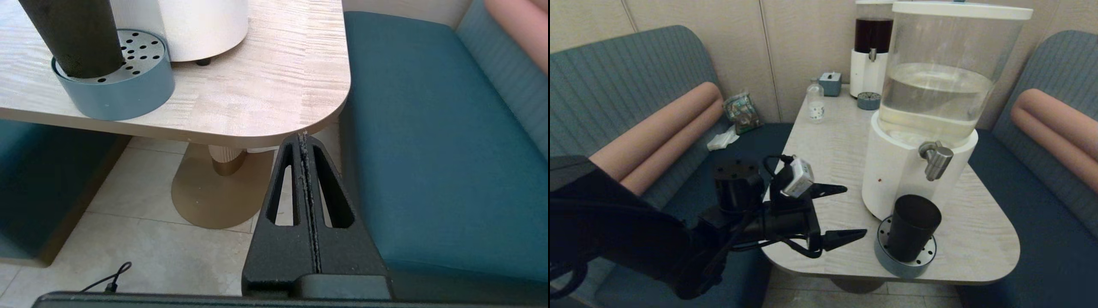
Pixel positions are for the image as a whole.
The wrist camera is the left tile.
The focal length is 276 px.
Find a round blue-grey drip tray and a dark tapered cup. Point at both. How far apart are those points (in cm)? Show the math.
Round blue-grey drip tray: at (124, 92), depth ≈ 28.3 cm
Dark tapered cup: at (72, 36), depth ≈ 24.5 cm
Offset across the image ≈ 5.0 cm
Depth offset = 28.3 − 24.5 = 3.8 cm
Distance = √(offset across the image² + depth offset²) = √(5.0² + 3.8²) = 6.3 cm
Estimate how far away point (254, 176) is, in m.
1.06
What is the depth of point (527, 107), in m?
0.80
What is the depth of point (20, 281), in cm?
80.8
